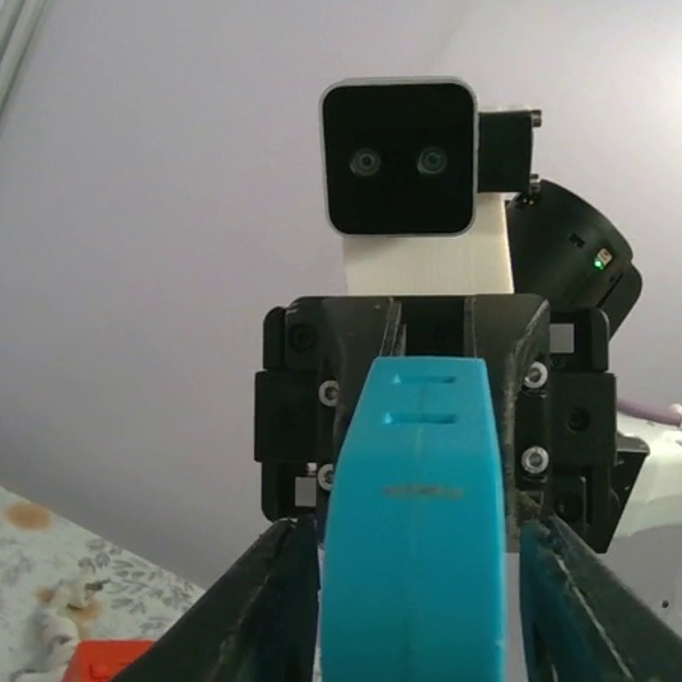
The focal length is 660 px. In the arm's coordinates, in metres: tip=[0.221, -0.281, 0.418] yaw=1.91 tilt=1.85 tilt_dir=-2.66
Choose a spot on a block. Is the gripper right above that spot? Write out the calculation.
Block: pixel (421, 487)
Going straight down, the gripper lands at: (417, 553)
Gap right in the picture ≈ -0.009 m
Gap up in the picture ≈ -0.028 m (as if seen from straight overhead; perspective puts the point's pixel above the landing spot)
Picture right, in the arm's axes = (cos(yaw), sin(yaw)) = (cos(1.91), sin(1.91)) = (-0.333, 0.943)
Picture up, in the arm's axes = (-sin(yaw), cos(yaw)) = (-0.943, -0.333)
Move = gap right · picture right + gap up · picture up = -0.009 · (-0.333, 0.943) + (-0.028) · (-0.943, -0.333) = (0.029, 0.001) m
New position = tip + move = (0.221, -0.281) + (0.029, 0.001) = (0.250, -0.280) m
Length of the move = √(0.029² + 0.001²) = 0.029 m
Lined up (within 0.02 m)? 0.029 ≥ 0.02, so no
